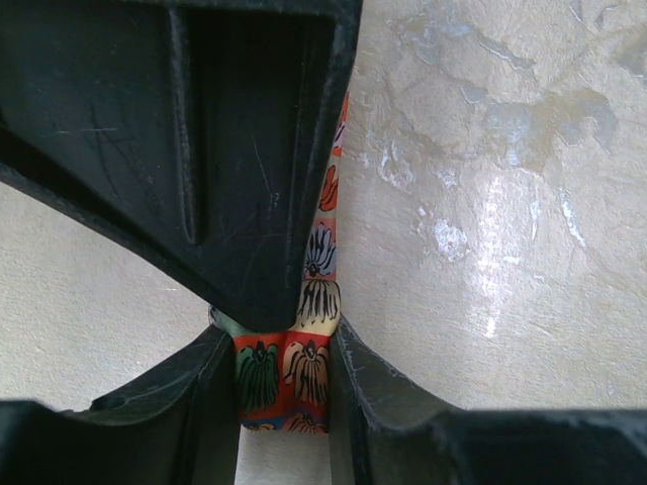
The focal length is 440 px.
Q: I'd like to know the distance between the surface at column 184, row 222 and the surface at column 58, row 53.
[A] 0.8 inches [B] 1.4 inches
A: [B] 1.4 inches
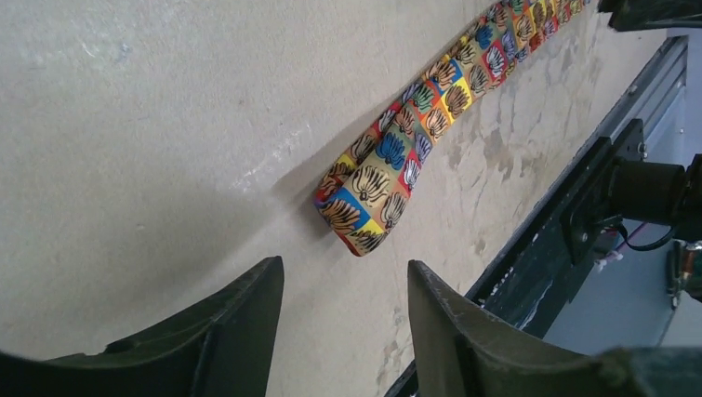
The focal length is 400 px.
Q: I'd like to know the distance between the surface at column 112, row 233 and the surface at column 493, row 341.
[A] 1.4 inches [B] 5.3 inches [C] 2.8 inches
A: [B] 5.3 inches
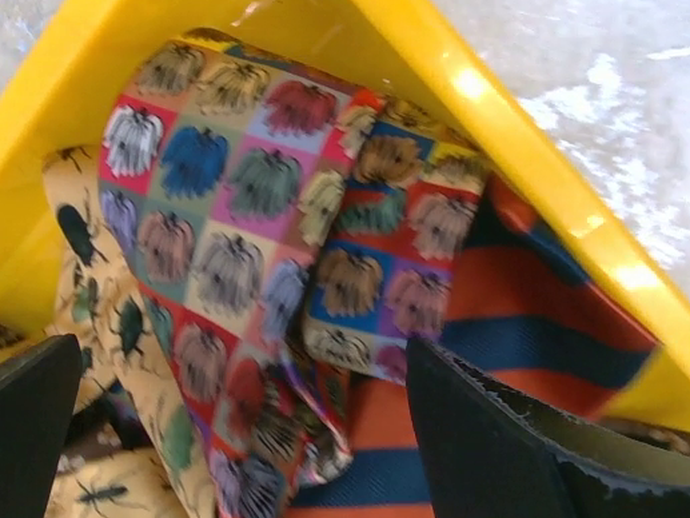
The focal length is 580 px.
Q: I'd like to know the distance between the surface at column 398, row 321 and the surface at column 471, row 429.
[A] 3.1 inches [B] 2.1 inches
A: [B] 2.1 inches
